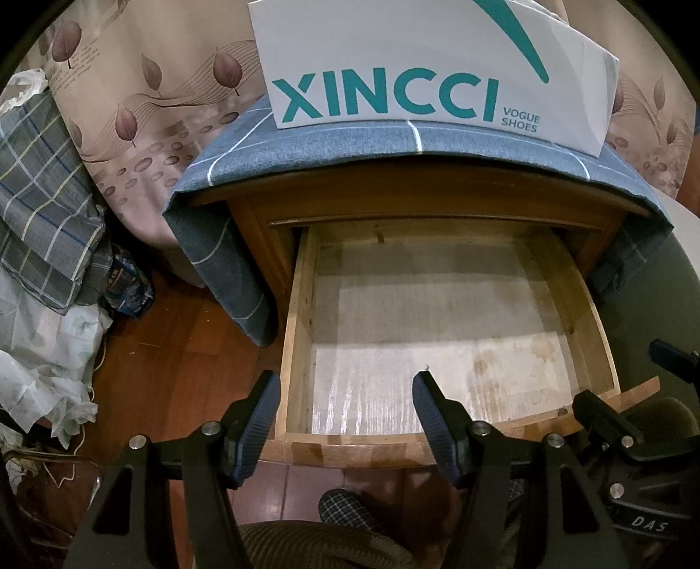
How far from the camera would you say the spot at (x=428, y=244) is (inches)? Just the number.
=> 14.9
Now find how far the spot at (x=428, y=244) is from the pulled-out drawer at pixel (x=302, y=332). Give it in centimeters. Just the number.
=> 22.9
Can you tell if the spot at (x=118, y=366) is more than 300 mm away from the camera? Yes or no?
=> yes
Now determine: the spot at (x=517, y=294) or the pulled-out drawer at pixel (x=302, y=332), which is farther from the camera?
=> spot at (x=517, y=294)
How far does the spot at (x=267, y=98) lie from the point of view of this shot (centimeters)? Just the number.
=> 25.5
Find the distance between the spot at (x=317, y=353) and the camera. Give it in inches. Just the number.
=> 12.0
